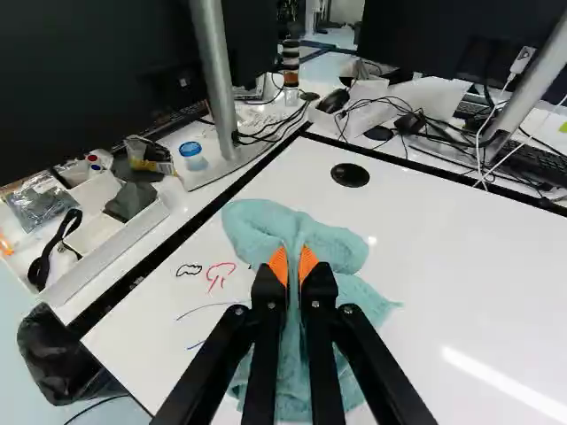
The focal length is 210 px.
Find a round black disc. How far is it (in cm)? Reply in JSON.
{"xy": [347, 174], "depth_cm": 49.1}
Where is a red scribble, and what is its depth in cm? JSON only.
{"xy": [219, 265], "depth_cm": 33.7}
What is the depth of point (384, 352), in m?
0.099
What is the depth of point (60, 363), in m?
0.577
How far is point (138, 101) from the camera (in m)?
0.405
